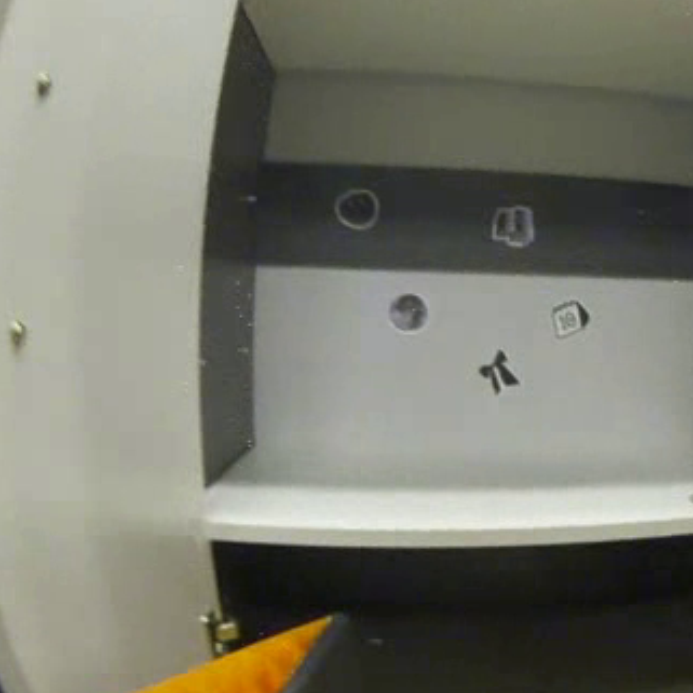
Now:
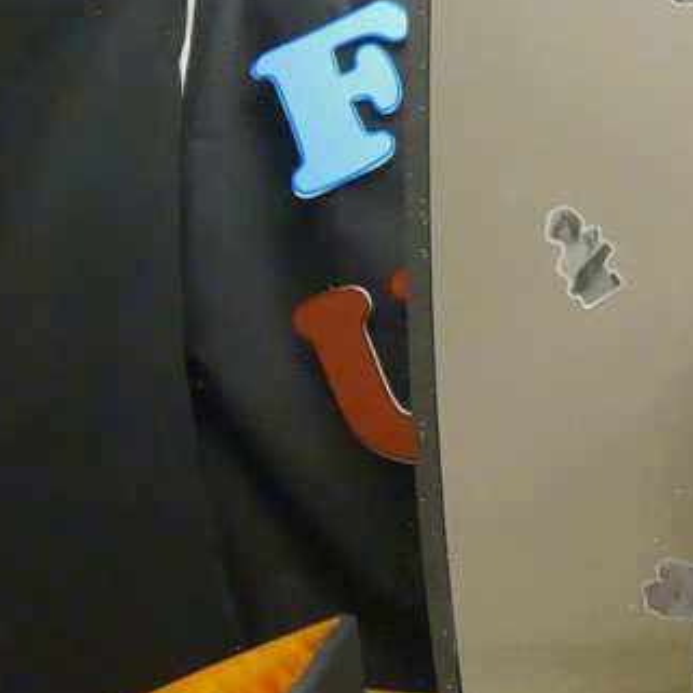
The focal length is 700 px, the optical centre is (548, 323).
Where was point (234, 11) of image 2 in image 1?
out of view
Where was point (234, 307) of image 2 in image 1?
hidden
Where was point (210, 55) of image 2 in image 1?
out of view
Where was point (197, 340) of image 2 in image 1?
hidden
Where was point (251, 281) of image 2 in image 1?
hidden
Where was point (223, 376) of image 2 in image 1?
hidden
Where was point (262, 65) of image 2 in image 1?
out of view
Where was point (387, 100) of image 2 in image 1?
hidden
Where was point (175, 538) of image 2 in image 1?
out of view
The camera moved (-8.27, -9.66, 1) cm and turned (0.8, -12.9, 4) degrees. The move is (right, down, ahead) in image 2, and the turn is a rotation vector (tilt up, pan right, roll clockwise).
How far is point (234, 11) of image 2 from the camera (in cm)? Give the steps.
Match in image 1: out of view, so can't triangulate
Depth by eye: about 96.7 cm
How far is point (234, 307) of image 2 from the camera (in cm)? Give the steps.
Match in image 1: hidden, so can't triangulate
Depth by eye: about 98.8 cm
